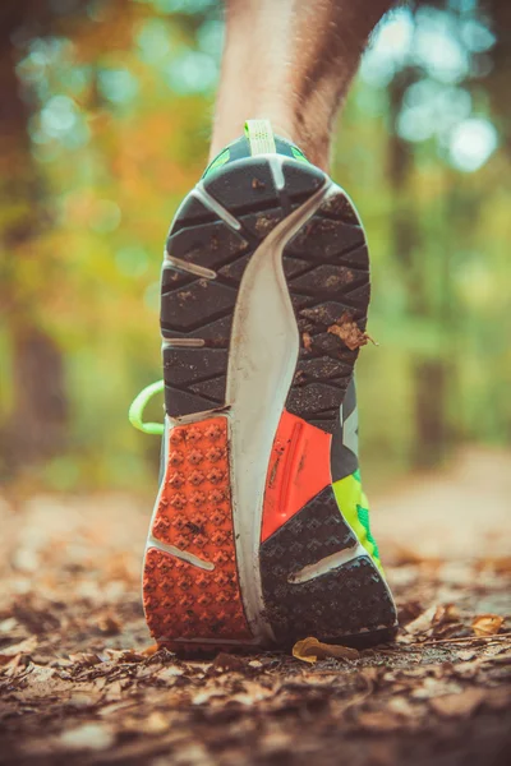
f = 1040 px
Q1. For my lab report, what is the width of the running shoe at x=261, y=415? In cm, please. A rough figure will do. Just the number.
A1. 10

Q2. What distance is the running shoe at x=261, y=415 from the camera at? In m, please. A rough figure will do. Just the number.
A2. 0.46

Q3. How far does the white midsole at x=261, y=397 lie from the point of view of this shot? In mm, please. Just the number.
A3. 456

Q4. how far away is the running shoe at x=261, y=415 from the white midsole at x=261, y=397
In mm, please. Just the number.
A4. 8

